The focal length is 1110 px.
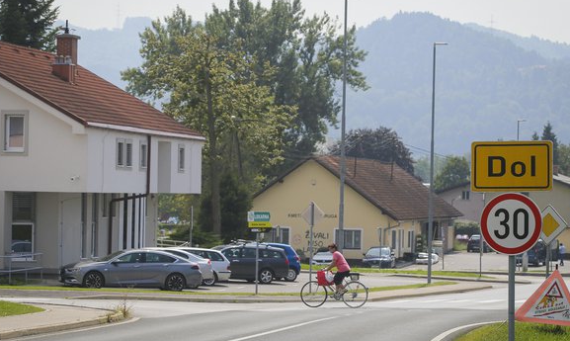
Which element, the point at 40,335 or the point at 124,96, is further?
the point at 124,96

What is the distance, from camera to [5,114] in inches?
1656

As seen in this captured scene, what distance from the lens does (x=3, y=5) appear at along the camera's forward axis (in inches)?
2731

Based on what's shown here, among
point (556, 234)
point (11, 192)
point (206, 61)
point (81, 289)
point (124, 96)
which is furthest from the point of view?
point (206, 61)

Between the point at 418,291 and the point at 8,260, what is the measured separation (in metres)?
15.3

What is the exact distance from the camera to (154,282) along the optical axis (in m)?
37.0

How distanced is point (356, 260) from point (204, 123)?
54.0 feet

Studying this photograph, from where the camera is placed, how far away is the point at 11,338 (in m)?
20.1

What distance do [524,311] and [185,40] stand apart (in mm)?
51119

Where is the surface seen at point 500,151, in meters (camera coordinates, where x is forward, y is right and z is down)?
(12.56, 2.44, -0.21)

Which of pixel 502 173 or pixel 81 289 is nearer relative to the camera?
pixel 502 173

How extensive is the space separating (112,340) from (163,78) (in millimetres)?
46001

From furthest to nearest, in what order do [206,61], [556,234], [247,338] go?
[206,61], [556,234], [247,338]

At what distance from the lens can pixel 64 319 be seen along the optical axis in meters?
23.0

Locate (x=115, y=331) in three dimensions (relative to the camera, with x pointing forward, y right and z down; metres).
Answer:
(21.81, -3.33, 3.16)

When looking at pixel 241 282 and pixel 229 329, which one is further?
pixel 241 282

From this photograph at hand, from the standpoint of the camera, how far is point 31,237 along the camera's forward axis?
42322mm

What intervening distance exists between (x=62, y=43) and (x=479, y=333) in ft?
105

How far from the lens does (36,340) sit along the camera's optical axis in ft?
65.0

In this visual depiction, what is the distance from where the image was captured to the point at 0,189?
4170 cm

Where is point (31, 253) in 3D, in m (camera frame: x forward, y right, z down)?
(41.45, -9.45, 3.09)

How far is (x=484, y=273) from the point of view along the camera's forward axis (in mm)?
67855

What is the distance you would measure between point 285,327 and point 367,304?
10970mm
